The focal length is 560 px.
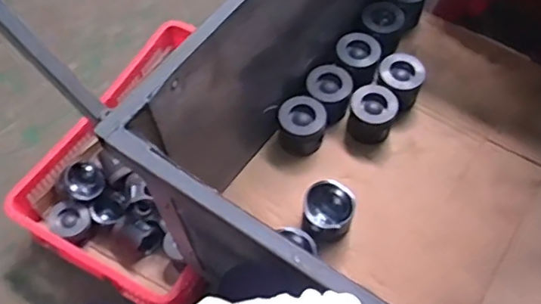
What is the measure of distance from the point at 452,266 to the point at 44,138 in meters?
1.09

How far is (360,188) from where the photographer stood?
1.00 meters

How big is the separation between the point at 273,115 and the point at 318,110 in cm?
8.3

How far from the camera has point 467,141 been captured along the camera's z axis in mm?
1052

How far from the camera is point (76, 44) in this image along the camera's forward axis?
160.3 centimetres

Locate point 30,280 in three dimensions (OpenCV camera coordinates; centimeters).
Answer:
(-53.2, 28.4, 123.6)

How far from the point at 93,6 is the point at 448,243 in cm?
121.1

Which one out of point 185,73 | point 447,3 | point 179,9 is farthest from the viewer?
point 179,9

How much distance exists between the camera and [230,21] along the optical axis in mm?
718

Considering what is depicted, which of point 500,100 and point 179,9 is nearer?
point 500,100

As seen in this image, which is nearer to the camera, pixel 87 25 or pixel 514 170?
pixel 514 170

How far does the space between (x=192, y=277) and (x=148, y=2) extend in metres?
0.93

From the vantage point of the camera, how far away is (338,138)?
3.435 ft

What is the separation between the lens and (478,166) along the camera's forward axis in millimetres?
1017

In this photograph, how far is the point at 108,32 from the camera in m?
1.61

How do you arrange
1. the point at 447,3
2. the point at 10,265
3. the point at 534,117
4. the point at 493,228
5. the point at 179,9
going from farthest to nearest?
the point at 179,9, the point at 447,3, the point at 10,265, the point at 534,117, the point at 493,228

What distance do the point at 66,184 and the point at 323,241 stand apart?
0.60 metres

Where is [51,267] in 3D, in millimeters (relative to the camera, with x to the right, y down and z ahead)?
(-502, 263, 1275)

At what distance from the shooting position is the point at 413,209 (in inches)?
38.46

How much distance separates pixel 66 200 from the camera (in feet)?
3.92

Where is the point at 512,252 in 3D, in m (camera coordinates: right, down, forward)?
(0.405, 0.169, 0.934)

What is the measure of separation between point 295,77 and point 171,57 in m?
0.37

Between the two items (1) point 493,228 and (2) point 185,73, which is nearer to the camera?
(2) point 185,73
